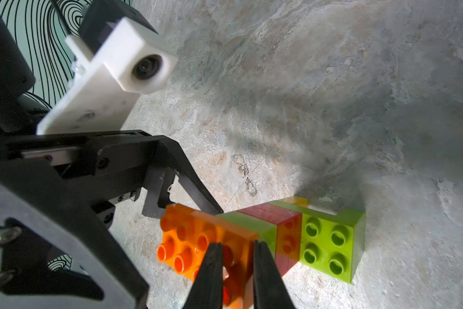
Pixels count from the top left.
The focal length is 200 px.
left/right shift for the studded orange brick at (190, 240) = left: 0.024 metres
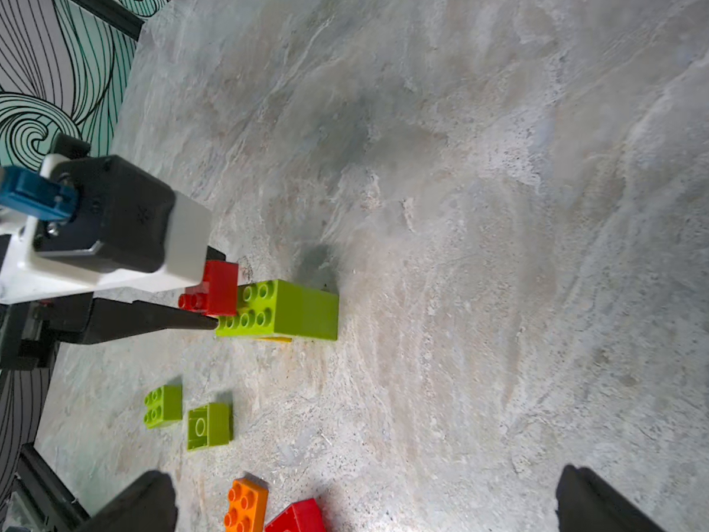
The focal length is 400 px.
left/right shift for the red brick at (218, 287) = left: 0.090 metres
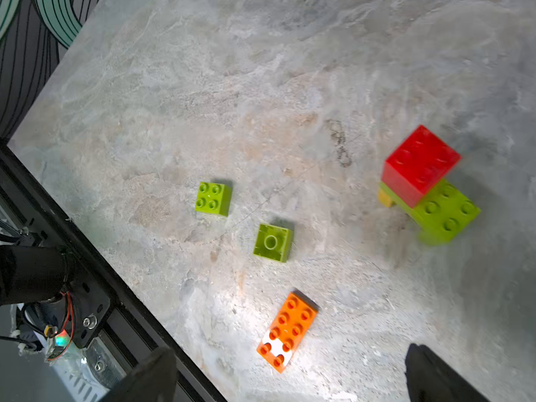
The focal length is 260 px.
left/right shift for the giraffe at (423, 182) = right: 0.082 metres
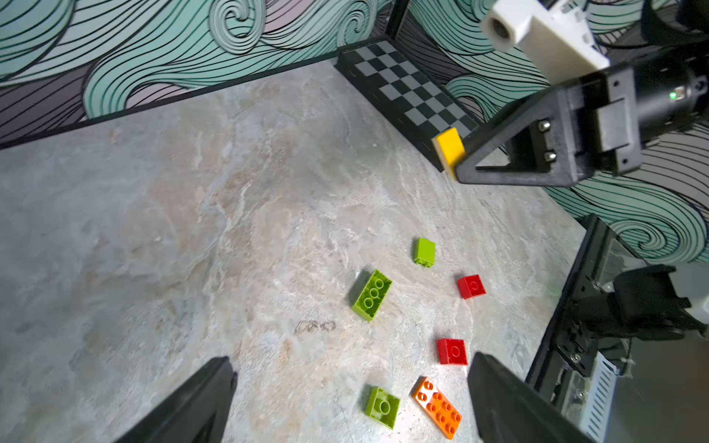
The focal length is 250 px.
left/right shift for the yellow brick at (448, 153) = right: 0.089 metres
